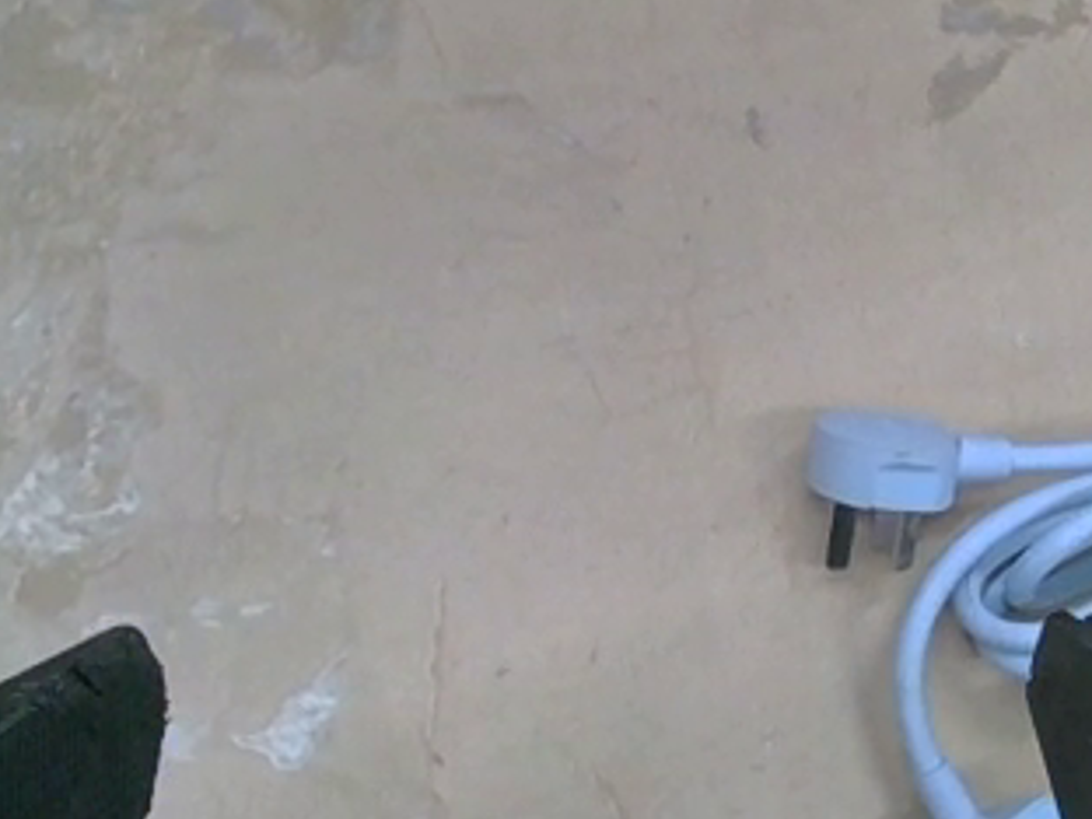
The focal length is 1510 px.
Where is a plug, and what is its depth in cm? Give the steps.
Position in the image: (883, 456)
Edges: (813, 490), (957, 490)
Span in pixels = 957 - 813 = 144 px
Real span ≈ 3.4 cm
Distance = focal length × real span / span in pixels = 1510 × 3.4 / 144 = 35.7 cm
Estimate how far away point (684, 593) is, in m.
0.364
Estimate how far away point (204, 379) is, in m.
0.349
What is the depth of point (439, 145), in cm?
38.1
